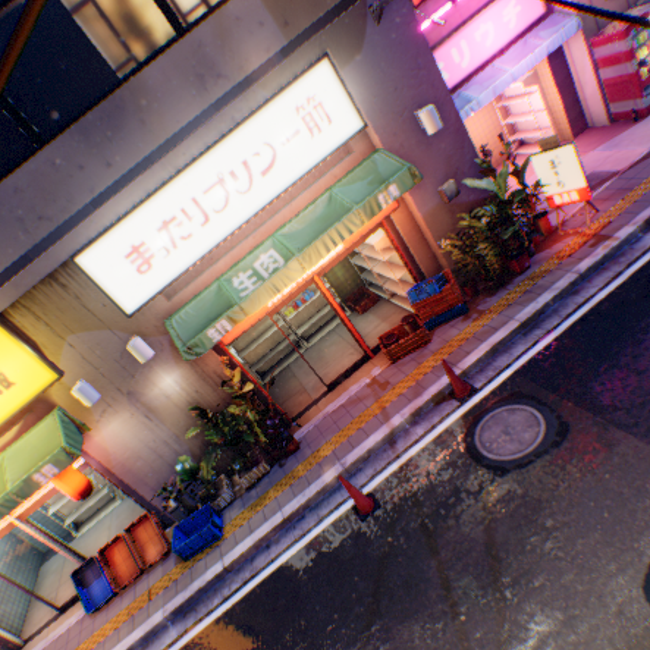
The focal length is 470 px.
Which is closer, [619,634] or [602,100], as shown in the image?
[619,634]

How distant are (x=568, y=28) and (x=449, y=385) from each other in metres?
8.89

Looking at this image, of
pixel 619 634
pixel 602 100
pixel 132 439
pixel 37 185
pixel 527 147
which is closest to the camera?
pixel 619 634

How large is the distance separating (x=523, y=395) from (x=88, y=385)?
7427 mm

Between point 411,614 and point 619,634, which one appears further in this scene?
point 411,614

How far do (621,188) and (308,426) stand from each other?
8.11 meters

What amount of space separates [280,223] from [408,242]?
8.97ft

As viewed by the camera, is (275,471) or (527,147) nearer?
(275,471)

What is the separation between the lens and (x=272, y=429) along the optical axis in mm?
9738

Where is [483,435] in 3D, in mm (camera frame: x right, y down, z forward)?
(2482, 1756, 7384)

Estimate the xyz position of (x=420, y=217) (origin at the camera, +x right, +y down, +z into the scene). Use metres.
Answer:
(1.86, -2.08, 9.50)

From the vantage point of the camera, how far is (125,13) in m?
7.55

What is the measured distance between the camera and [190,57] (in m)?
7.46

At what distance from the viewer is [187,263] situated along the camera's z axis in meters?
8.36

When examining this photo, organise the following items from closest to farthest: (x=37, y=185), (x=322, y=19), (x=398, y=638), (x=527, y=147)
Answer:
1. (x=398, y=638)
2. (x=37, y=185)
3. (x=322, y=19)
4. (x=527, y=147)

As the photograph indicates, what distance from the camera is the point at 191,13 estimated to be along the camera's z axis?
7852mm

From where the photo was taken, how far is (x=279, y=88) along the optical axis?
801 centimetres

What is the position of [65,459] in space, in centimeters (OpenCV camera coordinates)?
(-444, 232, 772)

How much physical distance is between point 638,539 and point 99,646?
9005 millimetres

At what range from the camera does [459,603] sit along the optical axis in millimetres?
5578

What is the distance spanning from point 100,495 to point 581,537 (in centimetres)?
1116

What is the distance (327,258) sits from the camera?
9339 mm

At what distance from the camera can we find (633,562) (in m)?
4.96
